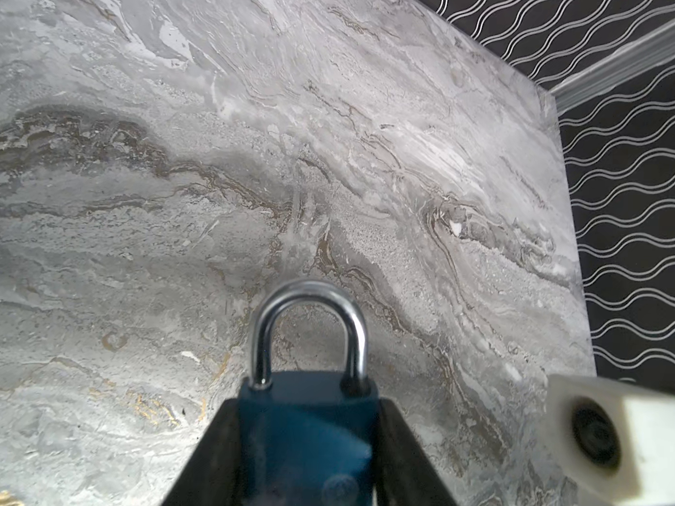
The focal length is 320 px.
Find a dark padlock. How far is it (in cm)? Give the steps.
Pixel: (306, 413)
Opposite edges: (239, 398), (377, 406)
Apparent size = √((377 − 239)² + (406 − 398)²) = 138 px
True size ≈ 3.6 cm
Distance = focal length × true size / apparent size = 320 × 3.6 / 138 = 8.3 cm
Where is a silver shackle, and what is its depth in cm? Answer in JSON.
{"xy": [303, 290], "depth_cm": 8.5}
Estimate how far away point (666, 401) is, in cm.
9.5
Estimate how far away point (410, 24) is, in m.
0.45
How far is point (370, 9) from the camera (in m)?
0.42
